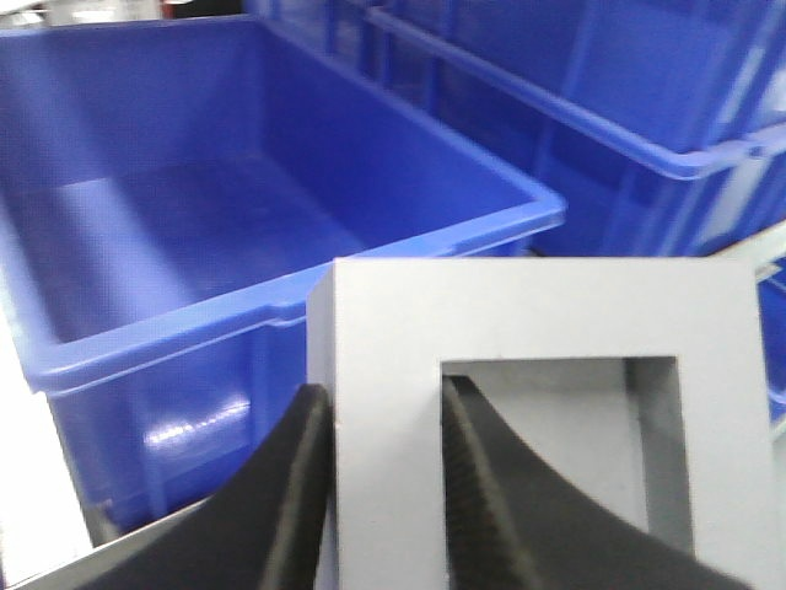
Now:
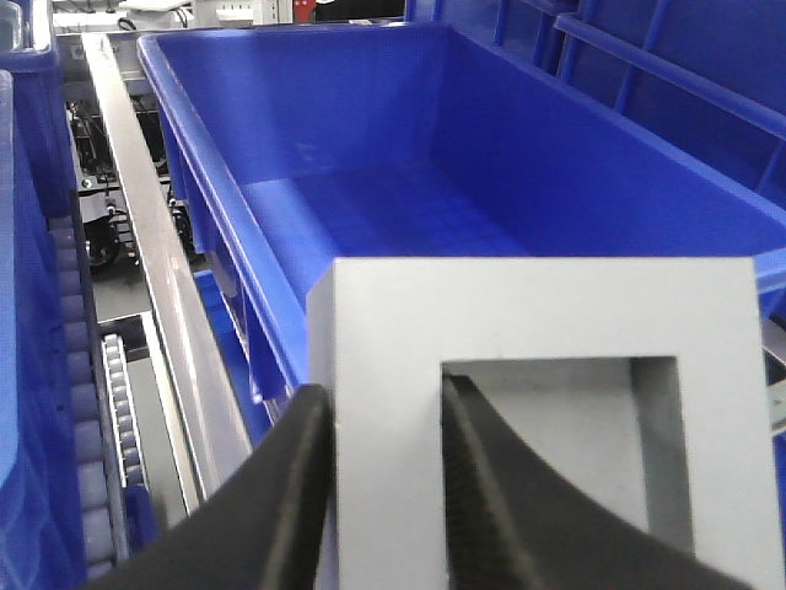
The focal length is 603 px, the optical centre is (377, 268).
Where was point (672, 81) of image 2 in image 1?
[466, 68]
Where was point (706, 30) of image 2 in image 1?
[489, 19]
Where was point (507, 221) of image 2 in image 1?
[330, 206]
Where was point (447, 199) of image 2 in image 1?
[276, 189]
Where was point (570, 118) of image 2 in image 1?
[364, 105]
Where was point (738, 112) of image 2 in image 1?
[517, 93]
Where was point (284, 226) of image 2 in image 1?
[103, 225]
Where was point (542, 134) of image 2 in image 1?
[345, 121]
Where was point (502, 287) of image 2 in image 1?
moved
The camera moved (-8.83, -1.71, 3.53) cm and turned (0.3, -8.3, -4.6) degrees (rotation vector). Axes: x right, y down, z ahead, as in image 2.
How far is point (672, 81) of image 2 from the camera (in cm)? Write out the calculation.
In image 1: (466, 68)
Lens distortion: small
Corrected for the turn = (466, 68) rotated by (-0.3, 8.3, 4.6) degrees = (574, 76)
Parallax in x = 574 - 672 = -98 px
Pixels from centre = 574 - 377 = 197 px
Depth = (focal length · move right - pixels from centre · move ahead) / parallax = (603 · (-8.83) - 197 · 3.53) / (-98) = (-5324.49 - 695.41) / (-98) = -6019.9 / (-98) = 61.4 cm
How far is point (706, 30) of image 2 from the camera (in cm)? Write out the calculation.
In image 1: (489, 19)
Lens distortion: small
Corrected for the turn = (489, 19) rotated by (-0.3, 8.3, 4.6) degrees = (603, 26)
Parallax in x = 603 - 706 = -103 px
Pixels from centre = 603 - 377 = 226 px
Depth = (focal length · move right - pixels from centre · move ahead) / parallax = (603 · (-8.83) - 226 · 3.53) / (-103) = (-5324.49 - 797.78) / (-103) = -6122.27 / (-103) = 59.4 cm
